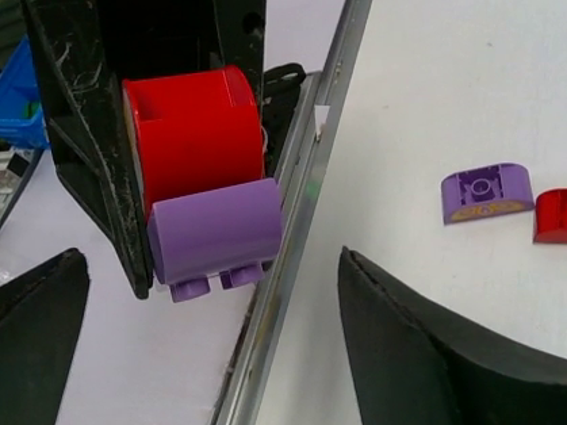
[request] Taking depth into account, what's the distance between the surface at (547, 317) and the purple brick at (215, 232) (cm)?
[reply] 30.0 cm
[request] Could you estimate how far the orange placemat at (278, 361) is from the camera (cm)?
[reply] not in frame
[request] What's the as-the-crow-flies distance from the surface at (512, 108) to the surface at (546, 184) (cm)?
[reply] 7.9 cm
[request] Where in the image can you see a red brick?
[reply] (195, 137)
